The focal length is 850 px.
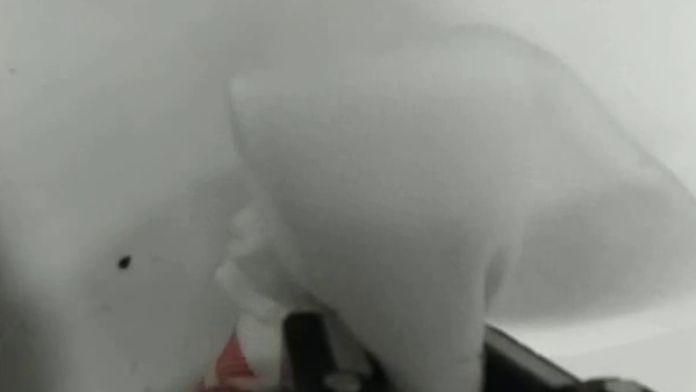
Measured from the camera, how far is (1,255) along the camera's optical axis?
21.3cm

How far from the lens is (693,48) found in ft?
0.840

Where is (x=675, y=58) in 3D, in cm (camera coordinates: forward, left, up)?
(25.5, -8.9, 3.7)

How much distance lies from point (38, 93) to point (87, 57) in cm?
1.6

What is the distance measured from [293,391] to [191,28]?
0.123 meters

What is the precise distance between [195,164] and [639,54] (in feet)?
0.414

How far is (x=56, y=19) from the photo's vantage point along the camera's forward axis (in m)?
0.212

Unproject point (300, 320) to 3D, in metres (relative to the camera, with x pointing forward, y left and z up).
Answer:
(0.153, 0.009, -0.022)

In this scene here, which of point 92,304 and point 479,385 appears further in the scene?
point 92,304

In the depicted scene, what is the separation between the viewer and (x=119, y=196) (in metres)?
0.220

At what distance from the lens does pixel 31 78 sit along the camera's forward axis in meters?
0.212

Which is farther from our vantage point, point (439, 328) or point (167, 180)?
point (167, 180)

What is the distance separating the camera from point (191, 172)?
22.5 centimetres

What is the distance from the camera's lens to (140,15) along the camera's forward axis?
0.218m

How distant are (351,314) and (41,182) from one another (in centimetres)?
10.2

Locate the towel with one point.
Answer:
(413, 175)

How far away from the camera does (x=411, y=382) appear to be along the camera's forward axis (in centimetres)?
14.9

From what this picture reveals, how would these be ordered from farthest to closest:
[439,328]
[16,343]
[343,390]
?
[16,343]
[439,328]
[343,390]
